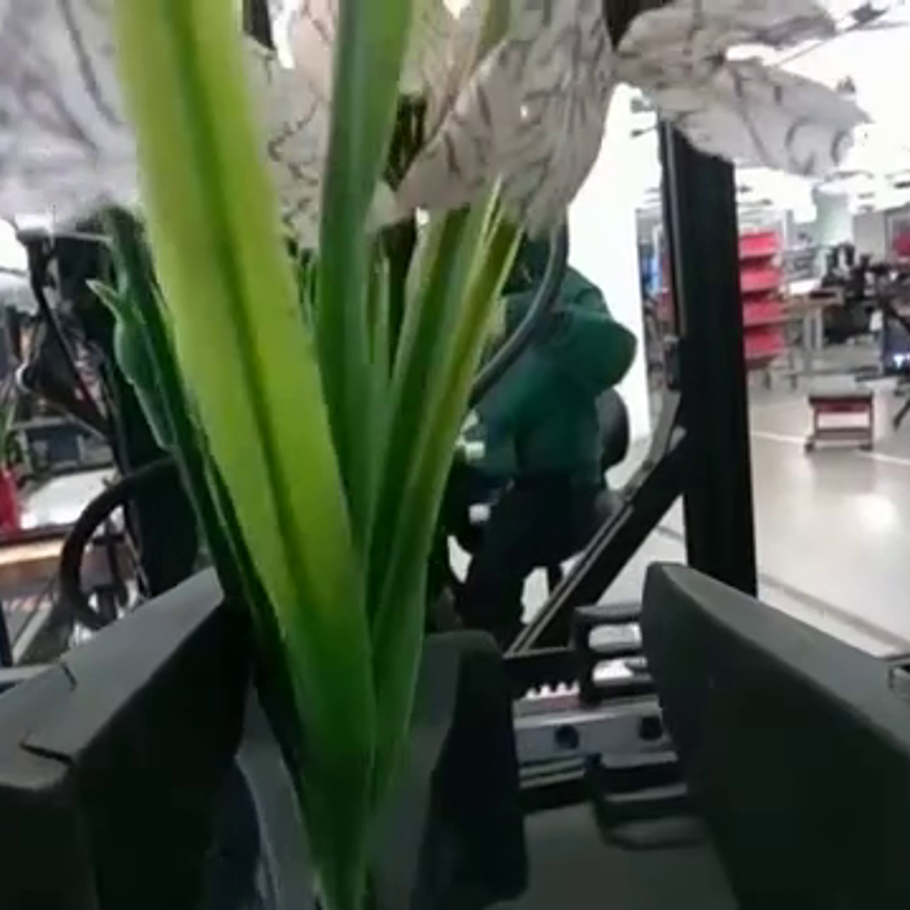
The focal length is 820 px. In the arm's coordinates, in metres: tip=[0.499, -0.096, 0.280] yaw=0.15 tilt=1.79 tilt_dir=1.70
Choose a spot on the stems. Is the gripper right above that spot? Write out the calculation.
Stems: pixel (327, 506)
Going straight down, the gripper lands at: (460, 605)
Error right in the image ≈ -0.014 m
Error up in the image ≈ -0.019 m (as if seen from straight overhead; perspective puts the point's pixel above the landing spot)
Image right, in the arm's axes = (cos(yaw), sin(yaw)) = (cos(0.15), sin(0.15)) = (0.989, 0.149)
Image up, in the arm's axes = (-sin(yaw), cos(yaw)) = (-0.149, 0.989)
Move = error right * image right + error up * image up = -0.014 * (0.989, 0.149) + (-0.019) * (-0.149, 0.989) = (-0.011, -0.021) m
New position = tip + move = (0.499, -0.096) + (-0.011, -0.021) = (0.488, -0.117) m
Distance to move = sqrt((-0.011)^2 + (-0.021)^2) = 0.024 m
Lined up (within 0.02 m)? 0.024 >= 0.02, so no
